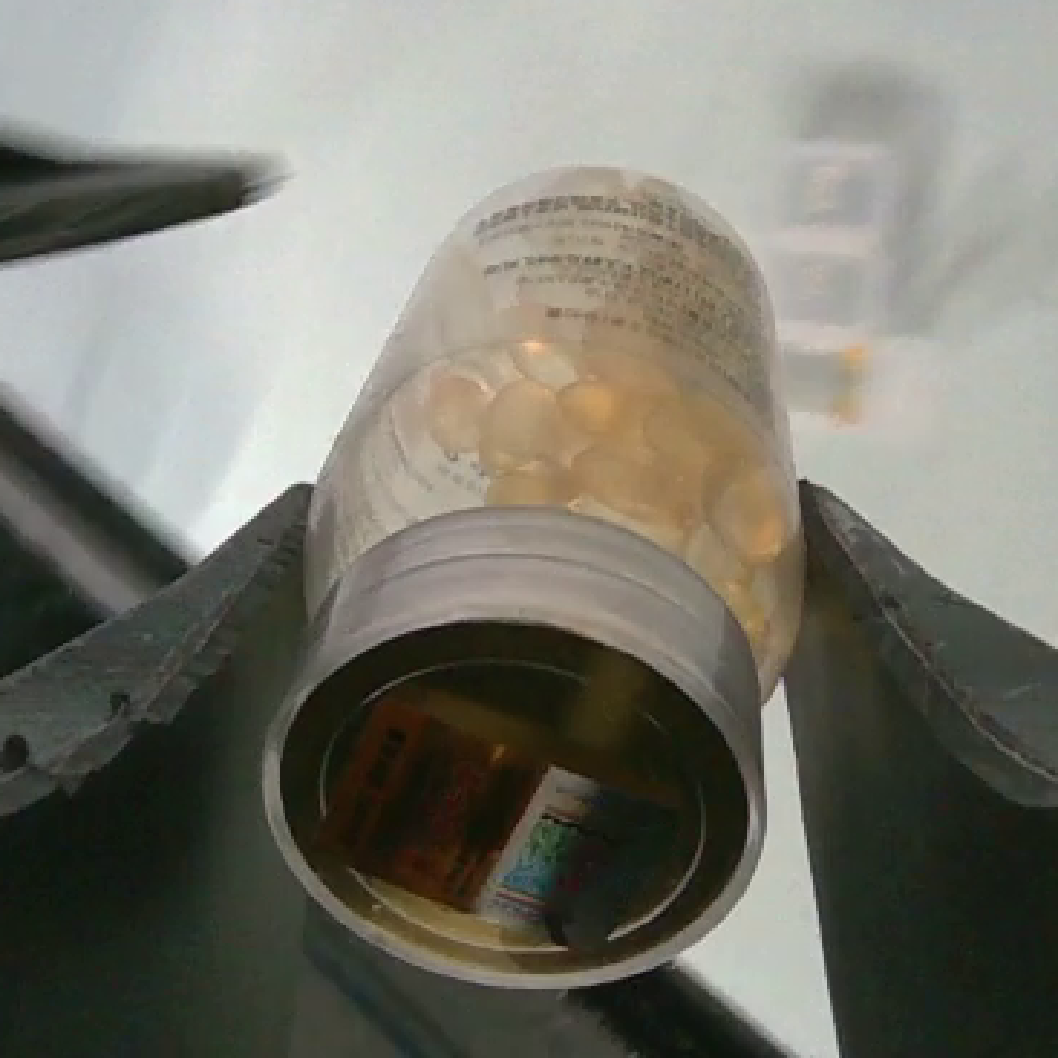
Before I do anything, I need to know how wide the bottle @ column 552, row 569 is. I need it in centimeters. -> Around 5.1 centimeters.
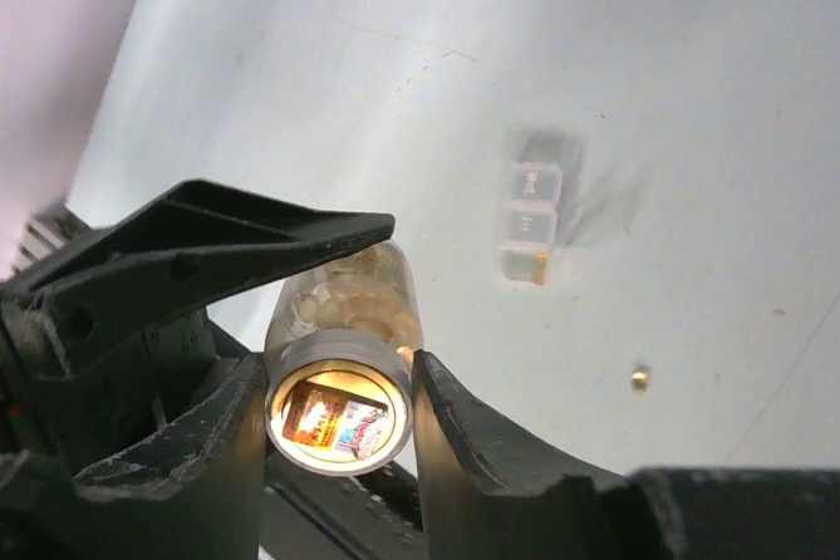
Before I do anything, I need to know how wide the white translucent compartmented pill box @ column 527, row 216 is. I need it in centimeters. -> Around 4.1 centimeters.
